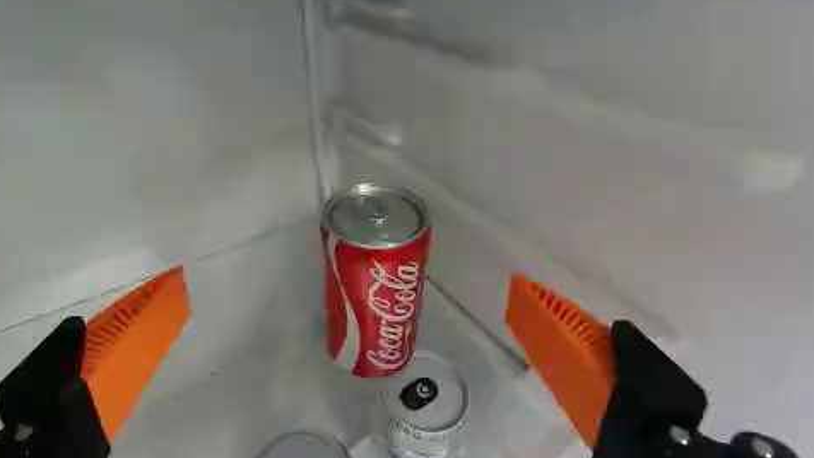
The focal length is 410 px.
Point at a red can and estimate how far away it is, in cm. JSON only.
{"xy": [375, 284], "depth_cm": 19.7}
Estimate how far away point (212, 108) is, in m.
0.304
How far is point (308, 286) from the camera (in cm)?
40.8
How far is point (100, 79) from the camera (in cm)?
25.9
